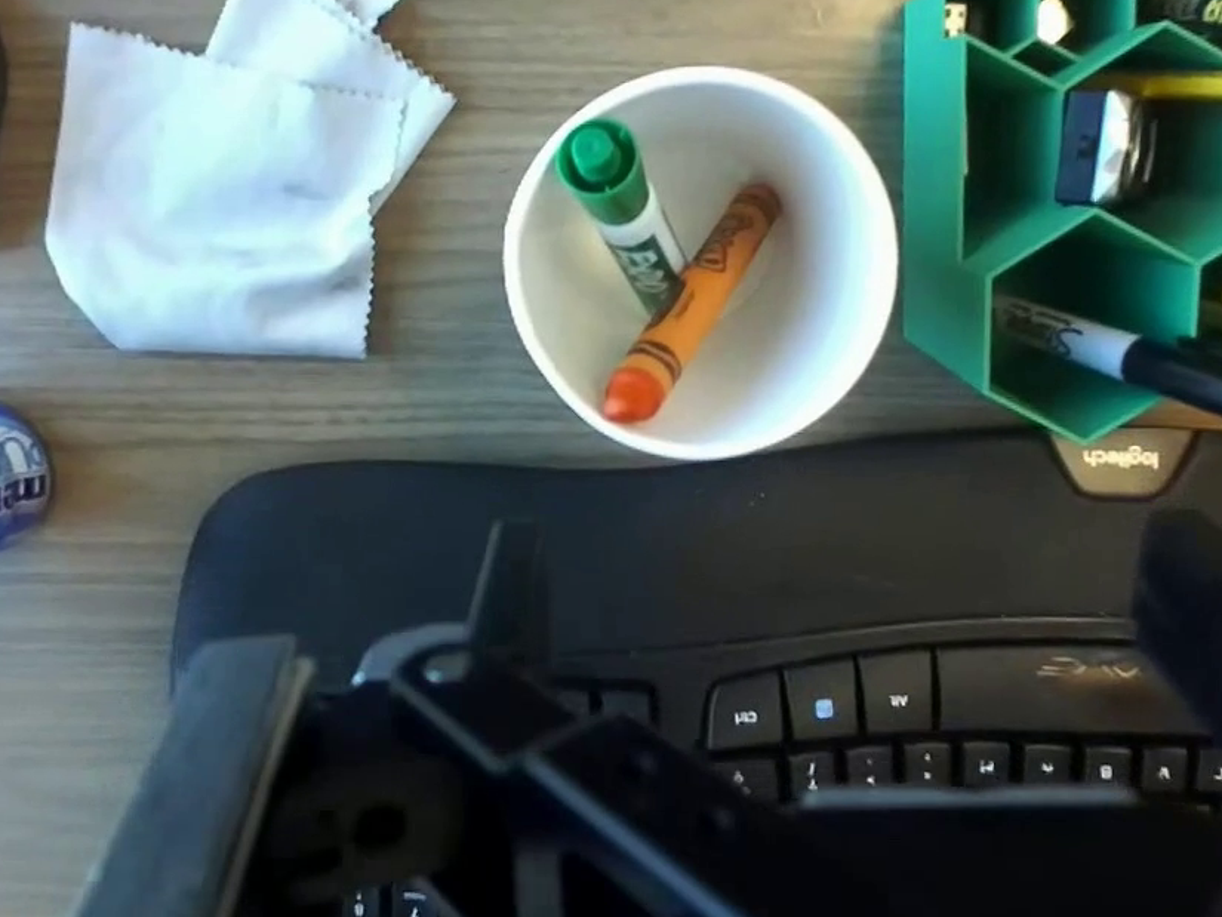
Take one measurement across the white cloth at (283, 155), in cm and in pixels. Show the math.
Real span ≈ 10.9 cm
Opposite edges: (60, 128), (405, 170)
Apparent span = √((405 - 60)² + (170 - 128)²) = 348 px
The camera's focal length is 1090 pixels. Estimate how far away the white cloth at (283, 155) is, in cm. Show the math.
Distance from the camera = focal length · real span / apparent span = 1090 · 10.9 / 348 = 34.1 cm
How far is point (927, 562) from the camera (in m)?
0.35
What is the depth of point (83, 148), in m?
0.34
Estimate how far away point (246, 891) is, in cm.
8.6
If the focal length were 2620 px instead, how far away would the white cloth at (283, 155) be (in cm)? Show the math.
Distance from the camera = focal length · real span / apparent span = 2620 · 10.9 / 348 = 82.1 cm
